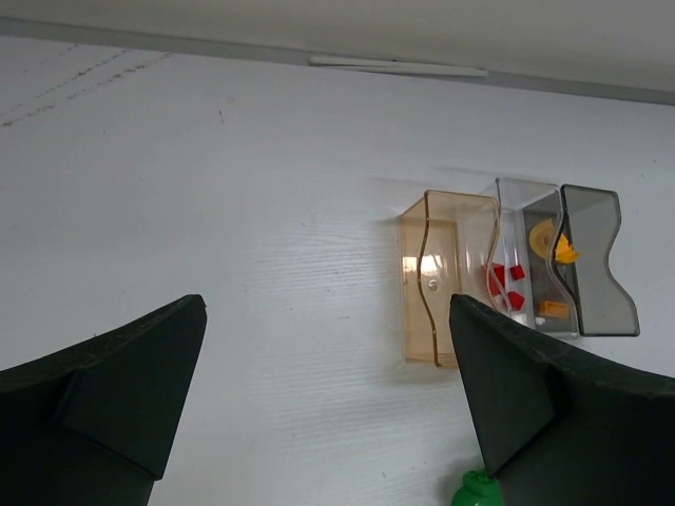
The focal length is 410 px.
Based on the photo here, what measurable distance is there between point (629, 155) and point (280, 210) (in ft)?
1.662

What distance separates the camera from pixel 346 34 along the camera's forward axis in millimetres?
460

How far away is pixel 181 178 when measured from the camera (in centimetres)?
37.9

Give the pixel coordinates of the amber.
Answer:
(443,276)

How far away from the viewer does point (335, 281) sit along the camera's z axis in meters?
0.403

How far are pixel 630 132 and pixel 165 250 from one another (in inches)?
25.09

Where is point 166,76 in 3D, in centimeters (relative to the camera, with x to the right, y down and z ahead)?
(-16.8, -17.6, 39.5)

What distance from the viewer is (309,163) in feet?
1.382

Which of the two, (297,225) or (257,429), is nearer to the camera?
(257,429)

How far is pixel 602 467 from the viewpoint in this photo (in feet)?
0.214

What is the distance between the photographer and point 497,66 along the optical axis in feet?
1.792

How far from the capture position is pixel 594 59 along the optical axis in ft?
1.788

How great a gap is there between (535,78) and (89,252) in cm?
58.1

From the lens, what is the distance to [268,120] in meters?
0.418

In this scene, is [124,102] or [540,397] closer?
[540,397]

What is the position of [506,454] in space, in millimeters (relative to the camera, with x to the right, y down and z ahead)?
(41, 48, 100)

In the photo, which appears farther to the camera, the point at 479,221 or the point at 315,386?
the point at 479,221

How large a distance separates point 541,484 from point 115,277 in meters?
0.349
